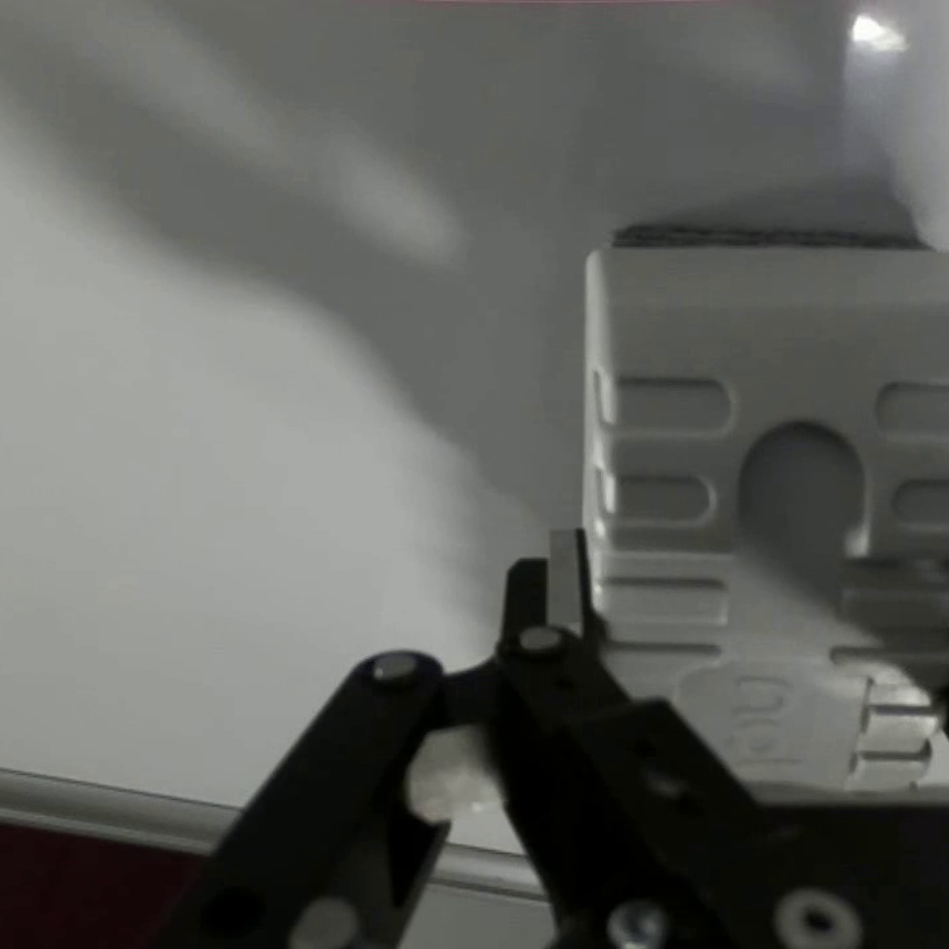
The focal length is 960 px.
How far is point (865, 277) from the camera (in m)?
0.14
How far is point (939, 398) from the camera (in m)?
0.13
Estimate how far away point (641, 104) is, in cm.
14.7
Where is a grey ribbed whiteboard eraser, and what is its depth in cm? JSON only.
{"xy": [796, 456], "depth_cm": 13.4}
